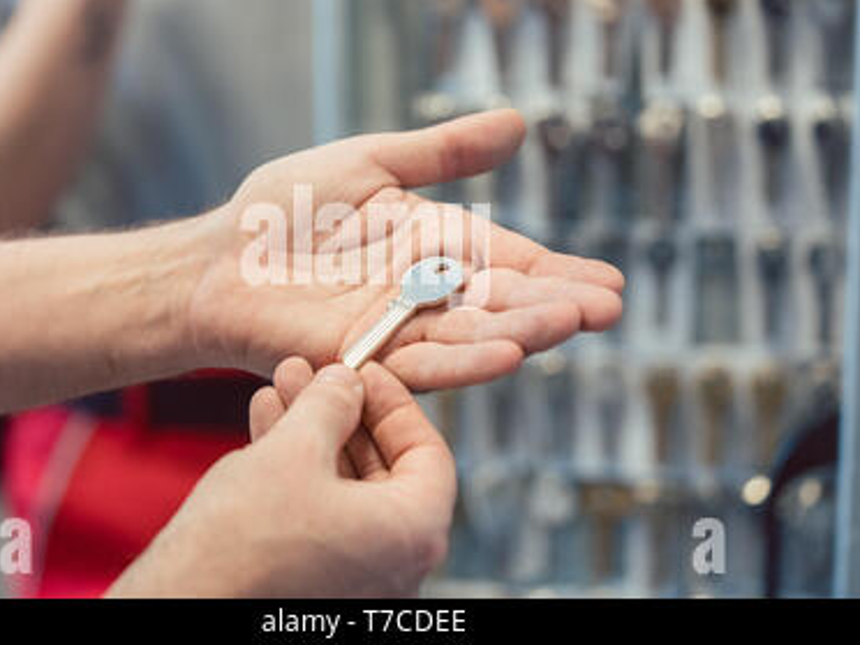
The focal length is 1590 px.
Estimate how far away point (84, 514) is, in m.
0.866
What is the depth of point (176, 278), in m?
0.641
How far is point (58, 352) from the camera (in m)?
0.653
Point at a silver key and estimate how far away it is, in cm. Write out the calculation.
Position in the image: (408, 304)
Endpoints: (347, 366), (454, 260)
Apparent size = √((454 − 347)² + (366 − 260)²) = 151 px
Physical size ≈ 5.5 cm
Depth = focal length × physical size ÷ apparent size = 1590 × 5.5 ÷ 151 = 57.9 cm
